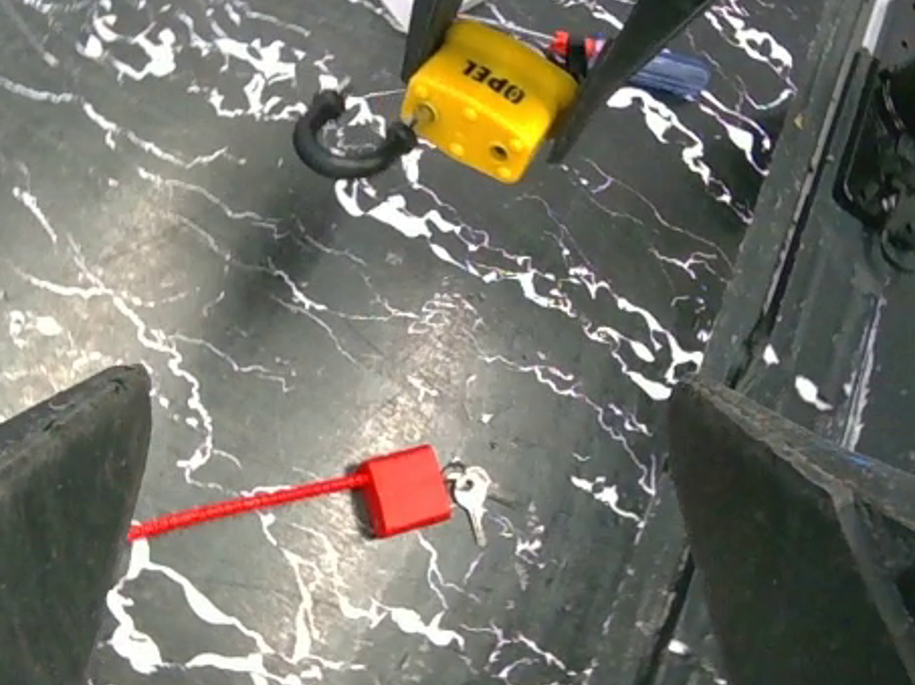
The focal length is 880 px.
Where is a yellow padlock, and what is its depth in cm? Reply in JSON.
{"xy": [489, 91], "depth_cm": 27.0}
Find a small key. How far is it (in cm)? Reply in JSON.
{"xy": [473, 481], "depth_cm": 39.8}
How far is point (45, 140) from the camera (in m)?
0.375
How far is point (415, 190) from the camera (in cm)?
43.5
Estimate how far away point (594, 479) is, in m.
0.425
